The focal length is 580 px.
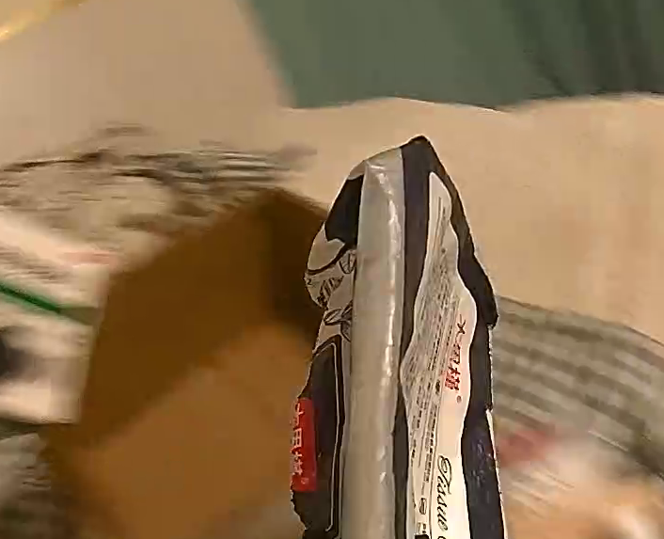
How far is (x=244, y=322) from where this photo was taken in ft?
1.813

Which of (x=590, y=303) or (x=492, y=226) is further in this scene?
(x=492, y=226)

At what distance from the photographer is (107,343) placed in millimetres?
453

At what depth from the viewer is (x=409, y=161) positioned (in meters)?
0.133

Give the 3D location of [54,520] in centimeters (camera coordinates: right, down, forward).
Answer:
(-23.7, 19.6, 41.2)

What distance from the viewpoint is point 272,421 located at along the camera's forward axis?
1.592 feet

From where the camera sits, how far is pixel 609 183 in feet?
1.863

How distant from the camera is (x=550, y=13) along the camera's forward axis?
6.733ft

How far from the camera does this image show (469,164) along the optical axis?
737mm

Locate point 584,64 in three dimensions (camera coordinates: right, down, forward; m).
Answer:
(1.046, -0.934, 2.236)

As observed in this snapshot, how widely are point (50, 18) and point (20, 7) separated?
6.8 cm

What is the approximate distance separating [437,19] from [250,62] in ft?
2.282

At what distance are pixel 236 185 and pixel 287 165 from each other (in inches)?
3.71

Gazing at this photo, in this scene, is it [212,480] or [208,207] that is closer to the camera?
[212,480]

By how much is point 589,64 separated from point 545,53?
1.162 ft

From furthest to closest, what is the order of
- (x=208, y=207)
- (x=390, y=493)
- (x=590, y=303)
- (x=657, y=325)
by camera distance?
(x=208, y=207), (x=590, y=303), (x=657, y=325), (x=390, y=493)

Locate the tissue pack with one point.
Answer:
(412, 409)

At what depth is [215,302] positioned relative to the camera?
1.697 ft

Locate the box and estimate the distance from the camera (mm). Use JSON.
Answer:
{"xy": [197, 447], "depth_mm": 479}
